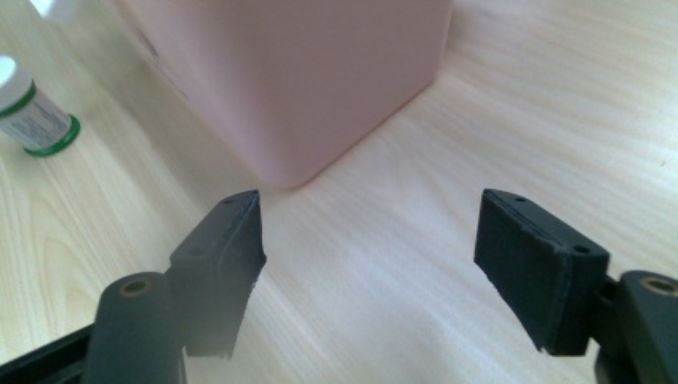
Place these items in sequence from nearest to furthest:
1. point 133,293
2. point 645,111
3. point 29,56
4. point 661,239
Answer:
point 133,293 → point 661,239 → point 645,111 → point 29,56

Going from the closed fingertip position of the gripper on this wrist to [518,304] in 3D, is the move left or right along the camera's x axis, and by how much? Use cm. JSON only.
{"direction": "right", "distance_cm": 3.4}

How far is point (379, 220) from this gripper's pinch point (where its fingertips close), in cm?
8.0

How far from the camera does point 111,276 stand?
0.189 meters

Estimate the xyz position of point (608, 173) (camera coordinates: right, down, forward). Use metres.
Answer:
(0.147, -0.010, 0.188)

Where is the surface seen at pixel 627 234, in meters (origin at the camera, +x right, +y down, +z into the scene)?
(0.143, 0.021, 0.171)

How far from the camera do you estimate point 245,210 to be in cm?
9.1

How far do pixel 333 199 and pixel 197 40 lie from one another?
10.8 centimetres

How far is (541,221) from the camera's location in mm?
79

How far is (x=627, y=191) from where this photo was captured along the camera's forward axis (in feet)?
0.596

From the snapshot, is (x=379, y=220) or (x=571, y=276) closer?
(x=571, y=276)

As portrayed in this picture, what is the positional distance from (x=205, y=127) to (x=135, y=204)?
0.068m

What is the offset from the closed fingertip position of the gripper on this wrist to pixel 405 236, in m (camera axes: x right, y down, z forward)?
(0.027, 0.017, 0.072)

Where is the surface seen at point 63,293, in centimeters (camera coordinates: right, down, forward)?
(-15.0, 5.6, 18.7)

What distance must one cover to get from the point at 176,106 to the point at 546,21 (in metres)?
0.279

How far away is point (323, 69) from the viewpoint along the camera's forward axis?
0.521 feet

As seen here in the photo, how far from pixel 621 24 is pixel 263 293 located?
299mm

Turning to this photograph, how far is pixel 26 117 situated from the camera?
8.66 inches

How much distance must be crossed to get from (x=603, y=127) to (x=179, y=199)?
0.257 metres

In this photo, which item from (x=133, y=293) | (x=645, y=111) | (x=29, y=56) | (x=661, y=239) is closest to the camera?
(x=133, y=293)

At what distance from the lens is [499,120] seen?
8.44 inches

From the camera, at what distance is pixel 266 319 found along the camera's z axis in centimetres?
17.1

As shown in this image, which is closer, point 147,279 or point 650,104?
point 147,279

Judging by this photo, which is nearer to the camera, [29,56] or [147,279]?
[147,279]

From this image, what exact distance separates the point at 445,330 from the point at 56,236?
0.744 ft

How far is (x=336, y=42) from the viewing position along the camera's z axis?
0.153 meters

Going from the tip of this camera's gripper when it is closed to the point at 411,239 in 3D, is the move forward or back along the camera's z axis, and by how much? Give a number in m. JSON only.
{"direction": "forward", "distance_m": 0.071}
